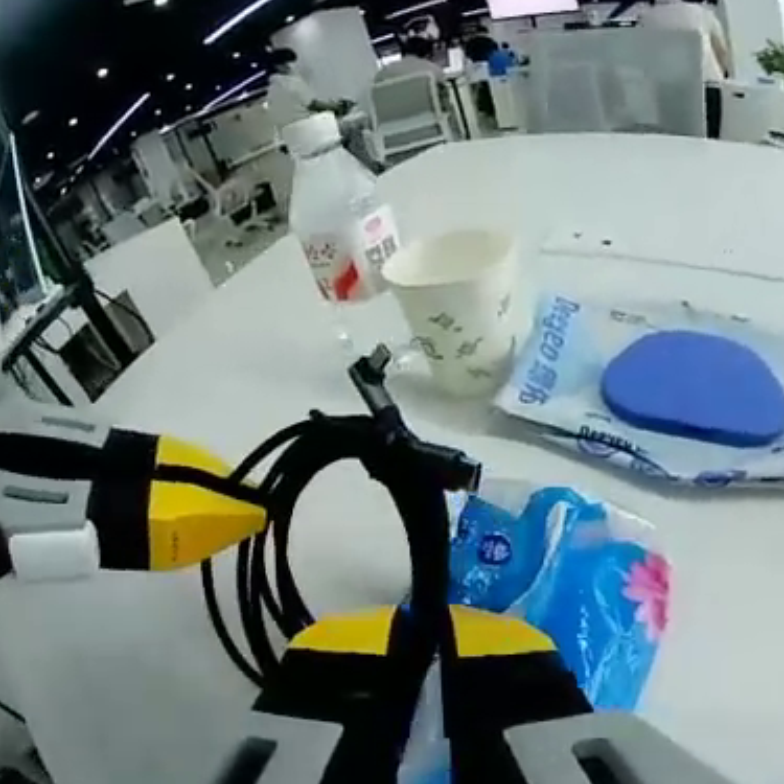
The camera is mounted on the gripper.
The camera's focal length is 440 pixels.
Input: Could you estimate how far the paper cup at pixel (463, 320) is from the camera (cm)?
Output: 23.3
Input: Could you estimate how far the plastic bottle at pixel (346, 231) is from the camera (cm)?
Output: 24.3
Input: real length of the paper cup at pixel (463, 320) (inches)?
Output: 3.9
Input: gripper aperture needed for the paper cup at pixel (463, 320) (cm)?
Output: 5.9
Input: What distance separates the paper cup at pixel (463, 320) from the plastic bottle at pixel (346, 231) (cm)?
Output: 8.8
